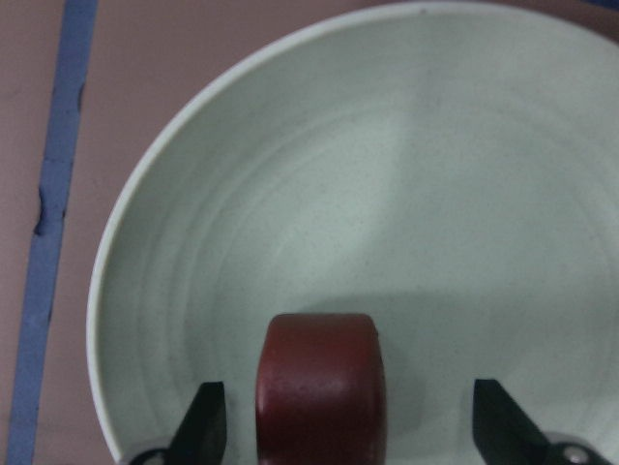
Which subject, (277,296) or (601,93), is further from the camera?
(277,296)

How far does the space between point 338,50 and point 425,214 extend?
5.7 cm

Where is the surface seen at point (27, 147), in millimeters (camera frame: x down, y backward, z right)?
(-27, -145, -93)

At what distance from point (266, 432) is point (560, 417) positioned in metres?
0.106

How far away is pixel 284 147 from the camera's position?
0.136 m

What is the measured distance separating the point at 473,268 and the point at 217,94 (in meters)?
0.096

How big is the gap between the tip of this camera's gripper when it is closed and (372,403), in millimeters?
42

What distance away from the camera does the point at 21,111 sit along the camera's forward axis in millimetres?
143

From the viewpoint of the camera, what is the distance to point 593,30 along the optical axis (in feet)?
0.444

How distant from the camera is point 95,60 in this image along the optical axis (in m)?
0.139

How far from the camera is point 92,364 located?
0.427 feet

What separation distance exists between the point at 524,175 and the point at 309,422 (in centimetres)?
9.8

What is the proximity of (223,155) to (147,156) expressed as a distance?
0.022 m

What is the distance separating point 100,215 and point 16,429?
0.294 feet

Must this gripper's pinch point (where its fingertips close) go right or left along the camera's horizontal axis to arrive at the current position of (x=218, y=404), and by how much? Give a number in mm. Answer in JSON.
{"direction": "left", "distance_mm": 43}

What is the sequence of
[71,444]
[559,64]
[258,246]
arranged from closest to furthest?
[559,64] → [258,246] → [71,444]

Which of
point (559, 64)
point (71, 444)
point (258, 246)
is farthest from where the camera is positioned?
point (71, 444)

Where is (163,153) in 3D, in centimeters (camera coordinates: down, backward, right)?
(-2.1, -12.0, -4.0)

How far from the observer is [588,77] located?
4.70 inches

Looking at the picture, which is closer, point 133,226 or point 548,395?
point 133,226

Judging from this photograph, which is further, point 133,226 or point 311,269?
point 311,269

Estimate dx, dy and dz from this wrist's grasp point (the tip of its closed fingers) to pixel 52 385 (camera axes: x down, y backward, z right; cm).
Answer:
(-0.3, -0.1, -10.6)

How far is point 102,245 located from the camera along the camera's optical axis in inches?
4.88

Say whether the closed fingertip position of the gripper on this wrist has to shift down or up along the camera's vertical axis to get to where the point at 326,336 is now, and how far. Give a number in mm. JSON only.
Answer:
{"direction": "up", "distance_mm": 28}

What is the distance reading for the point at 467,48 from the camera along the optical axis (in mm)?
120

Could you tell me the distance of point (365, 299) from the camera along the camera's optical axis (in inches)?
5.89

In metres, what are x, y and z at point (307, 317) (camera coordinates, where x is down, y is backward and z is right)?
(0.026, -0.137, -0.002)
